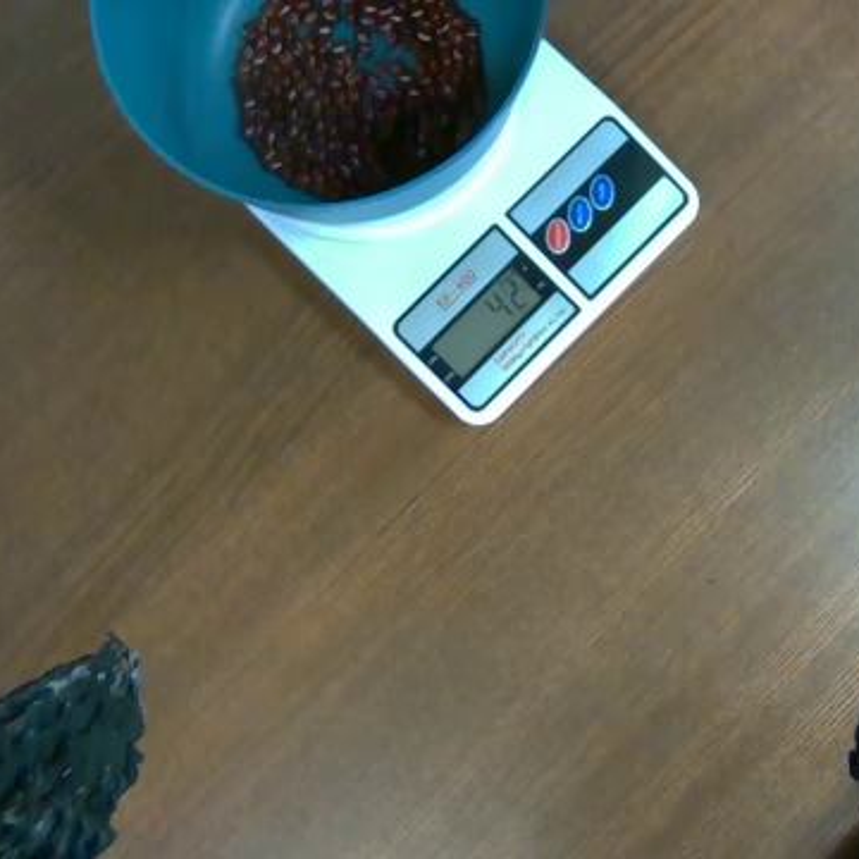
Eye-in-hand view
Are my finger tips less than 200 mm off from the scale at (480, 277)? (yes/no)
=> No.
